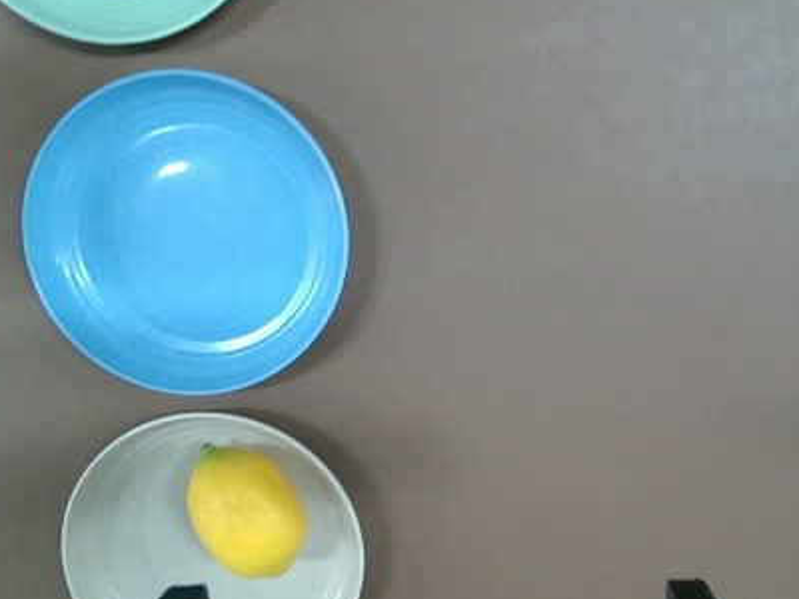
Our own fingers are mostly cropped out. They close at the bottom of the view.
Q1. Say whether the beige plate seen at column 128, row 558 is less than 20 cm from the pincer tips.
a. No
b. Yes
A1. a. No

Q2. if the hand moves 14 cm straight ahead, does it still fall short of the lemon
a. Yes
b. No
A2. a. Yes

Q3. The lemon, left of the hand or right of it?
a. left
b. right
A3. a. left

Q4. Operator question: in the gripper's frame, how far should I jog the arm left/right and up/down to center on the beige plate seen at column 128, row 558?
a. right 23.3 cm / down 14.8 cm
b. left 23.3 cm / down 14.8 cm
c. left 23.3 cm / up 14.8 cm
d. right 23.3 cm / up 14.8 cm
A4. b. left 23.3 cm / down 14.8 cm

